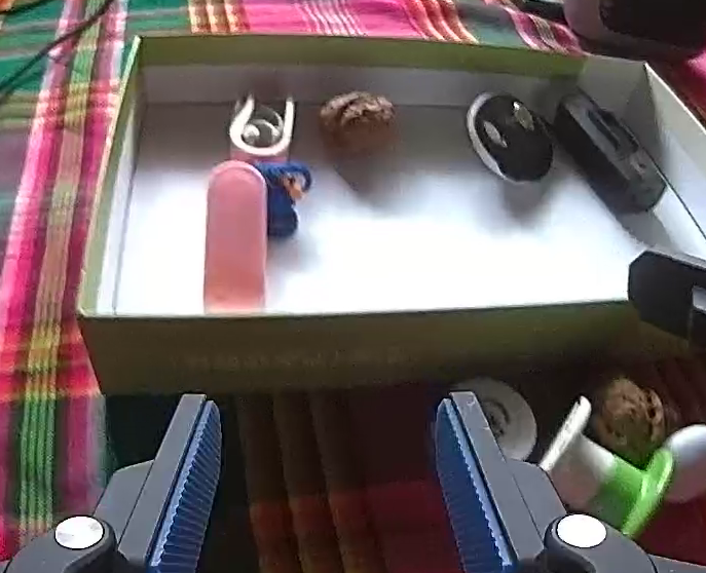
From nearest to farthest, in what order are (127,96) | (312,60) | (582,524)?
(582,524), (127,96), (312,60)

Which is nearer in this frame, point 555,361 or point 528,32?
point 555,361

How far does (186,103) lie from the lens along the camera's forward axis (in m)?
0.255

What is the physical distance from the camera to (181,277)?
196mm

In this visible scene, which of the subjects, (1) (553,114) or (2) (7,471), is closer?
(2) (7,471)

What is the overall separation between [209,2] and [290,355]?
0.831 feet

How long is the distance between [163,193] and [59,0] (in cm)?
20.2

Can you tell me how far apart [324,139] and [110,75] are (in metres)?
0.109

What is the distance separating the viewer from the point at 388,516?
156 mm

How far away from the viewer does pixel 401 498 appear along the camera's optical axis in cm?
16.0

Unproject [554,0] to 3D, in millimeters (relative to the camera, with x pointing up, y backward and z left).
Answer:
(191, -382, -138)

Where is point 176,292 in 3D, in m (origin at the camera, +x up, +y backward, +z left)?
(-0.002, -0.191, 0.055)

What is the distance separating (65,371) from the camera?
169mm

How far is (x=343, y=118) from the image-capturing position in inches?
9.02

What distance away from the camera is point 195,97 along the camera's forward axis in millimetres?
254

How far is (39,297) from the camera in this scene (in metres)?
0.184

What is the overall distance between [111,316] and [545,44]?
1.036 ft

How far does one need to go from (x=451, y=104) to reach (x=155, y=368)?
0.608ft

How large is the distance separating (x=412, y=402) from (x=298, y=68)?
0.489ft

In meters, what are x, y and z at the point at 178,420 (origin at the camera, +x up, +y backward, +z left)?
(-0.024, -0.106, 0.030)

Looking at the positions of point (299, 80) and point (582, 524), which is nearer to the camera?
point (582, 524)

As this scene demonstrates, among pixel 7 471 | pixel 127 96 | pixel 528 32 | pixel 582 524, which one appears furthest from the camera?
pixel 528 32

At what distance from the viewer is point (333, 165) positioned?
0.242m
